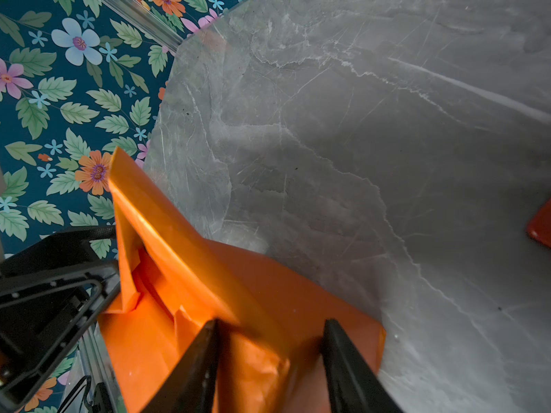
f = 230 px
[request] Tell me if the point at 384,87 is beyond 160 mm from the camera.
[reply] Yes.
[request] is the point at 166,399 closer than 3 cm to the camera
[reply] No.
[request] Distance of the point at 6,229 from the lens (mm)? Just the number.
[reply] 487
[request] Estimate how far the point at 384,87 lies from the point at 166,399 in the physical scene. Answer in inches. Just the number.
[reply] 9.5
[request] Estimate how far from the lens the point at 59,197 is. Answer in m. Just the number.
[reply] 0.537
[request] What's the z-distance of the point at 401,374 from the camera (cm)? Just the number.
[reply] 16.0
